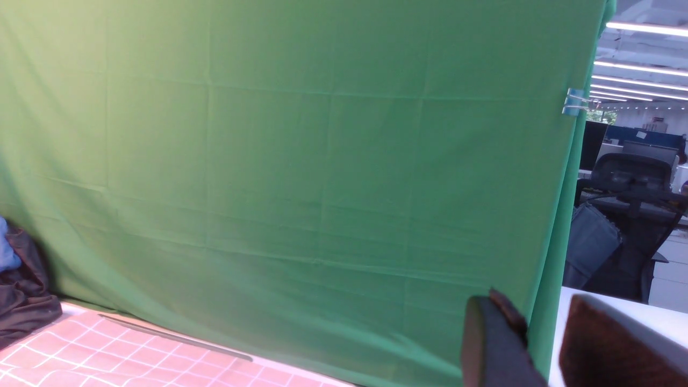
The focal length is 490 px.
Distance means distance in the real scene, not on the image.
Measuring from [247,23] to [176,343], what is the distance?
0.523 meters

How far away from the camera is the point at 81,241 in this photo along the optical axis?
0.870 m

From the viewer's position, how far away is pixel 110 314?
869 millimetres

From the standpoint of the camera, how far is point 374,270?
2.372 ft

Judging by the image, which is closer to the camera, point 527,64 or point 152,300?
point 527,64

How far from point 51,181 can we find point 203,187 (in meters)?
0.304

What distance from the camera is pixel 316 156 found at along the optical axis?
27.82 inches

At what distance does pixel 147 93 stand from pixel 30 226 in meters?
0.363

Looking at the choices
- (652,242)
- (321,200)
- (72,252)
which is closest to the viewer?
(321,200)

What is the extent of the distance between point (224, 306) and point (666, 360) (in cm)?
78.9

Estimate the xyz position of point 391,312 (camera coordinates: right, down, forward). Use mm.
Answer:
(56, 166, 731)

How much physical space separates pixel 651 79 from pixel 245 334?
15.210 feet

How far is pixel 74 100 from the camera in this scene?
0.800 m

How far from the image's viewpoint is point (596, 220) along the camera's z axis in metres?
1.266

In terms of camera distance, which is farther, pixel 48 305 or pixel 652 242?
pixel 652 242

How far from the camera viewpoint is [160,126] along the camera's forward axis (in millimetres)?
768

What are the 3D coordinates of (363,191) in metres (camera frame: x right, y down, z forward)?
(0.015, -0.015, 0.699)

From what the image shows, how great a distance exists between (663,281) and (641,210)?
0.306 meters

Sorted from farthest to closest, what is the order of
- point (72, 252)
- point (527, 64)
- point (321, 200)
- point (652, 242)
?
point (652, 242) → point (72, 252) → point (321, 200) → point (527, 64)

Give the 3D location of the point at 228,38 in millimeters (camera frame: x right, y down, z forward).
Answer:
(-179, -235, 701)

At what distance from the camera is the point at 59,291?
0.907m

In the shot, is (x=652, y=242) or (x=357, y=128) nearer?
(x=357, y=128)

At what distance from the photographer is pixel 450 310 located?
704 mm
